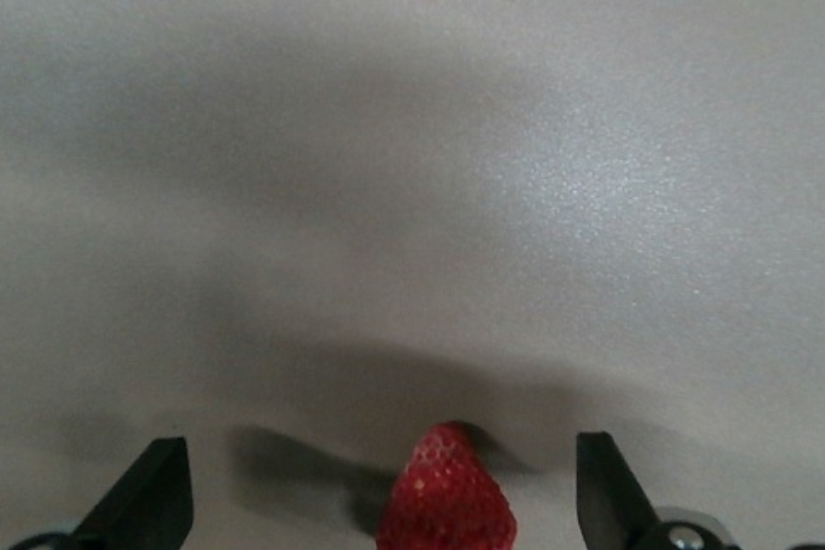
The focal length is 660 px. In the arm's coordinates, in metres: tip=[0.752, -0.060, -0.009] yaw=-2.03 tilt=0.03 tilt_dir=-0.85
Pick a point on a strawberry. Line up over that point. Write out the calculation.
Strawberry: at (446, 537)
Where the gripper would land: (386, 460)
Gap right in the image ≈ 0.014 m
Gap up in the image ≈ -0.005 m
Image right, in the arm's axes = (cos(yaw), sin(yaw)) = (cos(-2.03), sin(-2.03)) = (-0.443, -0.896)
Image up, in the arm's axes = (-sin(yaw), cos(yaw)) = (0.896, -0.443)
Move = gap right · image right + gap up · image up = 0.014 · (-0.443, -0.896) + (-0.005) · (0.896, -0.443) = (-0.011, -0.010) m
New position = tip + move = (0.752, -0.060) + (-0.011, -0.010) = (0.741, -0.070) m
Length of the move = √((-0.011)² + (-0.010)²) = 0.015 m
Lined up before the move (within 0.02 m)? 0.015 < 0.02, so yes
